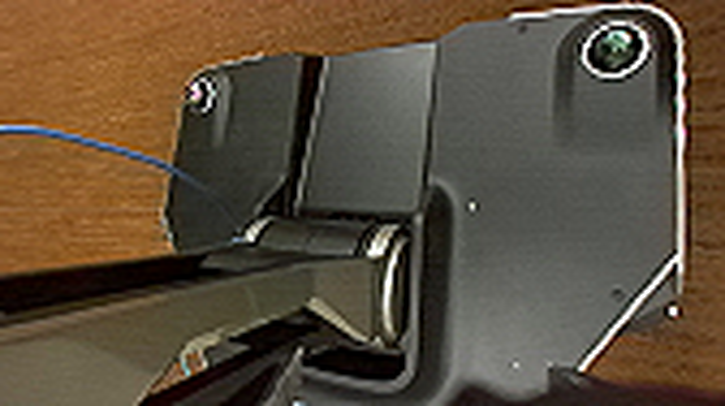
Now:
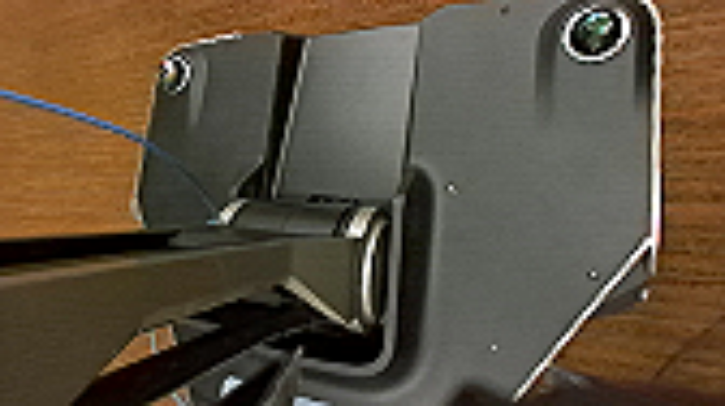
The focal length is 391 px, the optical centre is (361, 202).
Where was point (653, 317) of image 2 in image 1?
[683, 333]
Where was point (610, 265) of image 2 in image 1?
[636, 283]
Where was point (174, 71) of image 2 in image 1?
[200, 92]
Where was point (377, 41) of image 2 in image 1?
[395, 60]
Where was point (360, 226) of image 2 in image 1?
[381, 244]
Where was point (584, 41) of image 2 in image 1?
[603, 58]
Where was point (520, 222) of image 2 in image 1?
[541, 240]
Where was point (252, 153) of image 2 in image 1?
[274, 172]
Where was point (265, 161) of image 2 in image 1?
[287, 180]
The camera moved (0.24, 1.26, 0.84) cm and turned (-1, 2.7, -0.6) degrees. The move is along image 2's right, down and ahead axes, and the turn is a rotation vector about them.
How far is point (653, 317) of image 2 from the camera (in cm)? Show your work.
Same point in image 1: (683, 333)
Lens distortion: small
With the camera's turn undone = (683, 333) rotated by (1, -2.7, 0.6) degrees = (650, 324)
Shift in y = 324 - 317 = 7 px, too small to triangulate
Depth by eye: about 54.6 cm
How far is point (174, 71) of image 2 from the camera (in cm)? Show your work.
Same point in image 1: (200, 92)
Lens distortion: small
With the camera's turn undone = (200, 92) rotated by (1, -2.7, 0.6) degrees = (178, 80)
Shift in y = 80 - 71 = 9 px, too small to triangulate
Depth by eye: about 55.5 cm
